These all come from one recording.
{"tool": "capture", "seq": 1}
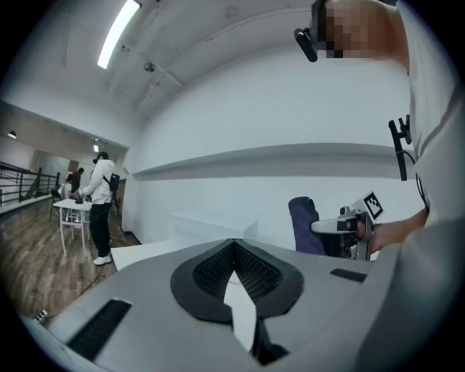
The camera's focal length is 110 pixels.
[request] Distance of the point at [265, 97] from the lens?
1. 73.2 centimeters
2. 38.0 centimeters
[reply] 1. 73.2 centimeters
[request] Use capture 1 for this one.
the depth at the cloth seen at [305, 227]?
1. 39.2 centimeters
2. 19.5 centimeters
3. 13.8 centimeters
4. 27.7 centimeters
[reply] 2. 19.5 centimeters
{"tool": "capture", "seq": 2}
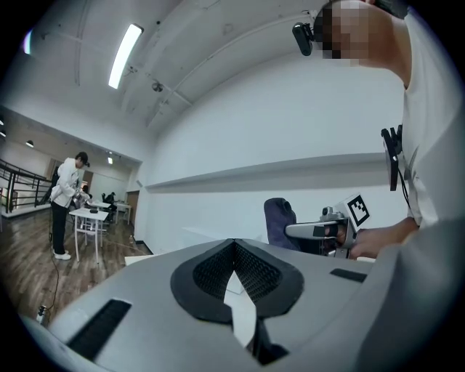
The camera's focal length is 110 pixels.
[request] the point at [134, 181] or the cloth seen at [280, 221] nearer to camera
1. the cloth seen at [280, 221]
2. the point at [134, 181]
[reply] 1. the cloth seen at [280, 221]
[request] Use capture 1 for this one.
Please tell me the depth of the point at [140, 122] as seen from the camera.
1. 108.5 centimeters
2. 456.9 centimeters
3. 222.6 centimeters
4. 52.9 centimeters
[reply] 3. 222.6 centimeters
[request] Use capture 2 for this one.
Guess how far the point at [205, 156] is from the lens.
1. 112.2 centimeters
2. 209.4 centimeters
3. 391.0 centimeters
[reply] 1. 112.2 centimeters
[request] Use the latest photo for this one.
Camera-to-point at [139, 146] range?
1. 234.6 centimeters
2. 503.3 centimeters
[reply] 1. 234.6 centimeters
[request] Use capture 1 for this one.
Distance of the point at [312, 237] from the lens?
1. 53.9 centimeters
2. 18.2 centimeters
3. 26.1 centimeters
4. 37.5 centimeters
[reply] 2. 18.2 centimeters
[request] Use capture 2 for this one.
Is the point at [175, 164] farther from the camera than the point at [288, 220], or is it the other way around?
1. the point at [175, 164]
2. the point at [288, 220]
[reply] 1. the point at [175, 164]
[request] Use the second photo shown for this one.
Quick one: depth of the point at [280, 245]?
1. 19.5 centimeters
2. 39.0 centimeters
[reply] 1. 19.5 centimeters
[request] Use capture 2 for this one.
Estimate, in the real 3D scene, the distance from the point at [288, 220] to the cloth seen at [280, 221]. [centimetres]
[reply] 2.1 centimeters.
